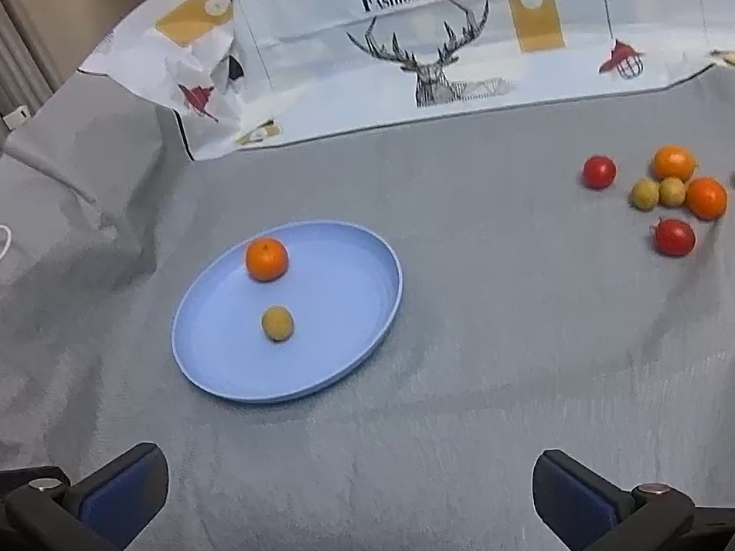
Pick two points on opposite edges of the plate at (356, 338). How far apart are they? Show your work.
Actual span ≈ 19.5 cm
Edge pixels: (178, 366), (398, 260)
Span in pixels = √((398 - 178)² + (366 - 260)²) = 244 px
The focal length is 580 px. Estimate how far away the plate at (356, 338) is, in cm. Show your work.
Depth = focal length · actual span / span in pixels = 580 · 19.5 / 244 = 46.4 cm
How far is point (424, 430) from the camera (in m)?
0.38
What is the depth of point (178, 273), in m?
0.57
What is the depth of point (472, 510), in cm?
32.8
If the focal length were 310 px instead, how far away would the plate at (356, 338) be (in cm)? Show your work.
Depth = focal length · actual span / span in pixels = 310 · 19.5 / 244 = 24.8 cm
